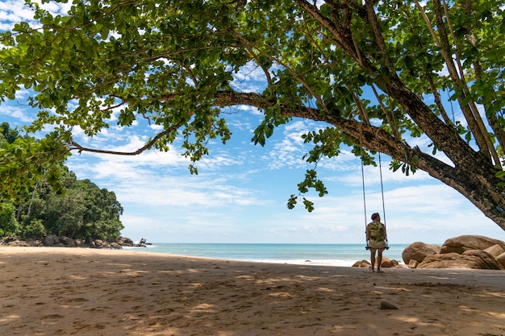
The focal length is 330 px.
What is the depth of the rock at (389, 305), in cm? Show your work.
Opposite edges: (380, 307), (397, 308)
True span ≈ 20.6 cm
Apparent span = sqrt((397 - 380)^2 + (308 - 307)^2) = 17 px
Distance from the camera = focal length * true span / apparent span = 330 * 20.6 / 17 = 399.9 cm
